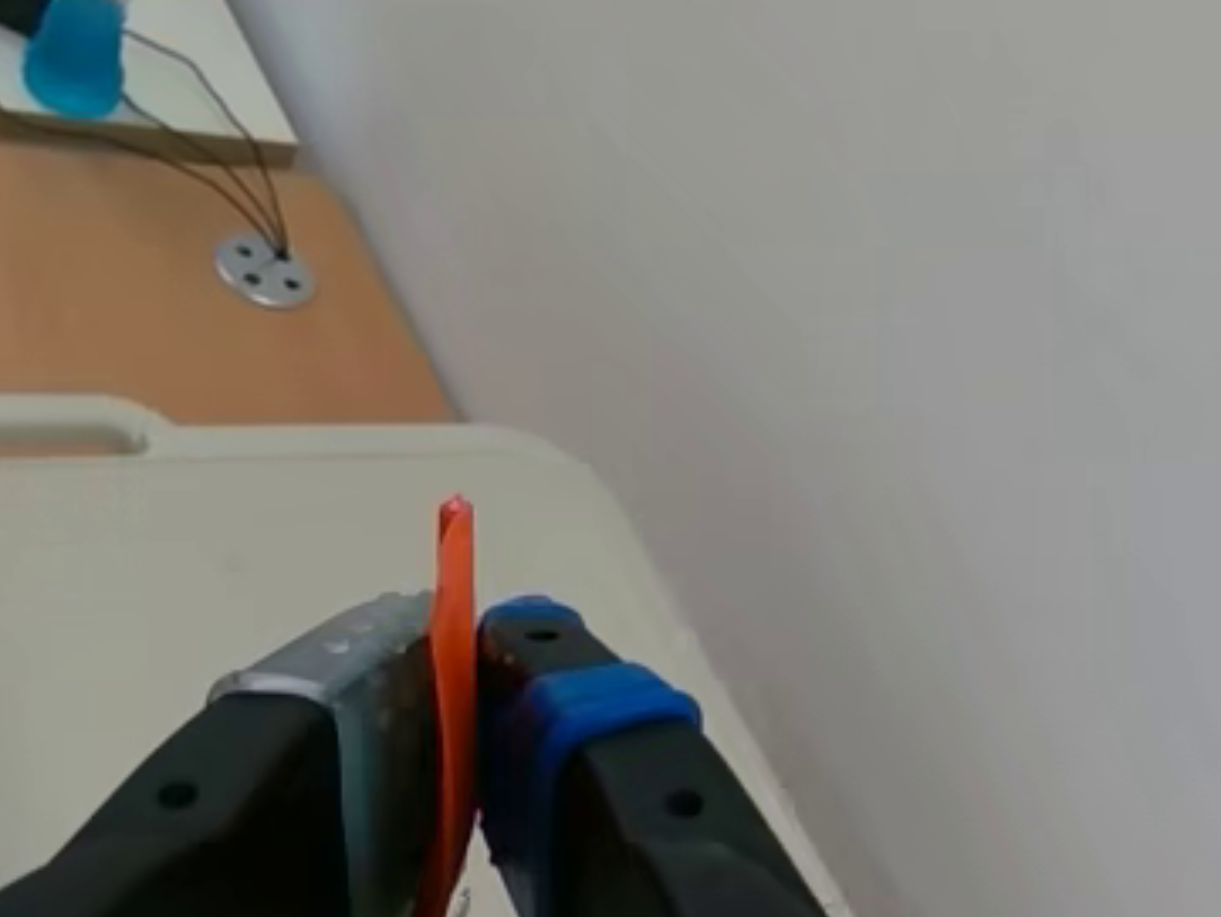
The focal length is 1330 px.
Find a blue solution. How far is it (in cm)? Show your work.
Pixel: (72, 65)
Endpoints: (28, 47), (123, 47)
Size in the image = 123 - 28 = 95 px
True size: about 6.6 cm
Depth = focal length * true size / size in the image = 1330 * 6.6 / 95 = 92.4 cm
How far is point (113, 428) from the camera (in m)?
0.535
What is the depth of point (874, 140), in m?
0.663
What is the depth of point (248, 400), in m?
0.872
